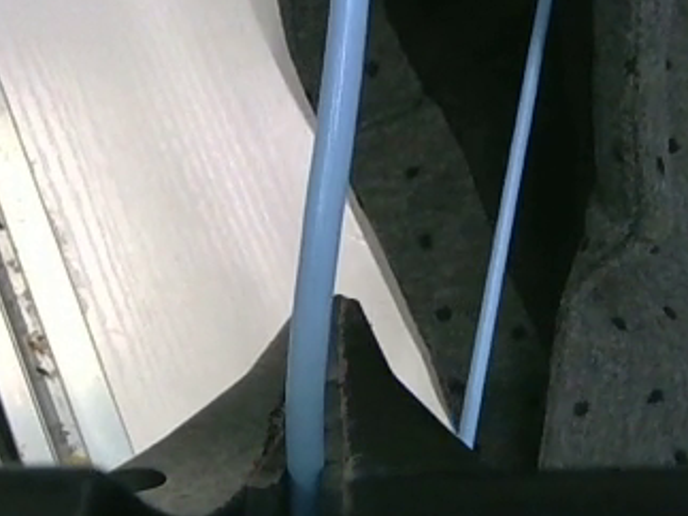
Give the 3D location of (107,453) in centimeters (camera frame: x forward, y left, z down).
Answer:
(23.9, 6.6, 5.4)

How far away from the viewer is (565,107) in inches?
9.45

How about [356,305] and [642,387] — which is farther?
[642,387]

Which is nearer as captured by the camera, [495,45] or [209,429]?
[209,429]

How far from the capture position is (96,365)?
24.2 centimetres

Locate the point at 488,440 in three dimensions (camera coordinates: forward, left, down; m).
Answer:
(0.234, -0.040, 0.050)

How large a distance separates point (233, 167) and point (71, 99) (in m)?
0.053

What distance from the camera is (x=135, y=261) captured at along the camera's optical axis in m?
0.245

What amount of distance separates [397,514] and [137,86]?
234 mm

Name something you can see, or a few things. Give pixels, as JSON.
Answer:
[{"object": "hanger", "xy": [348, 13]}]

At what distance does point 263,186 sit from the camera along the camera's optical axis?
24.7 centimetres

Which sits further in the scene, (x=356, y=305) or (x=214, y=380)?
(x=214, y=380)

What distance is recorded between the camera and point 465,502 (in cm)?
3.4

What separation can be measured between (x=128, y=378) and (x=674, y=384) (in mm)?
149

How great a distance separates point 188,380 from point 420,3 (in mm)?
128

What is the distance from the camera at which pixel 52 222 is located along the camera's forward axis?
246 mm

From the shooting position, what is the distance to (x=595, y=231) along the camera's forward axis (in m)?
0.224

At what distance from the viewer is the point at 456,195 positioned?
9.41 inches
